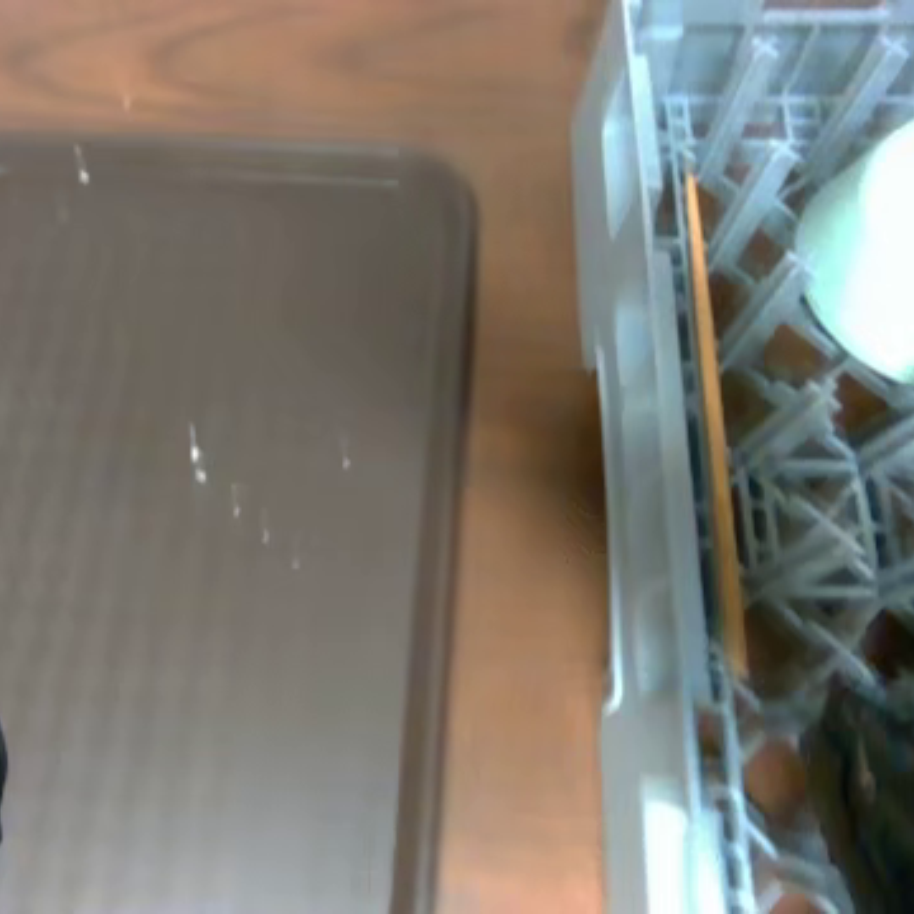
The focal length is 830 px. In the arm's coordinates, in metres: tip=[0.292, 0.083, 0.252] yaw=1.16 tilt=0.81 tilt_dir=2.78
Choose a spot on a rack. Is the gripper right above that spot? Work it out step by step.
Rack: pixel (653, 511)
Where the gripper would land: (424, 772)
Gap right in the image ≈ 0.079 m
Gap up in the image ≈ 0.084 m
Image right, in the arm's axes = (cos(yaw), sin(yaw)) = (cos(1.16), sin(1.16)) = (0.399, 0.917)
Image up, in the arm's axes = (-sin(yaw), cos(yaw)) = (-0.917, 0.399)
Move = gap right × image right + gap up × image up = 0.079 × (0.399, 0.917) + 0.084 × (-0.917, 0.399) = (-0.046, 0.106) m
Target = tip + move = (0.292, 0.083) + (-0.046, 0.106) = (0.246, 0.189) m
Distance to move = √((-0.046)² + 0.106²) = 0.116 m
Lined up (within 0.02 m)? 0.116 ≥ 0.02, so no
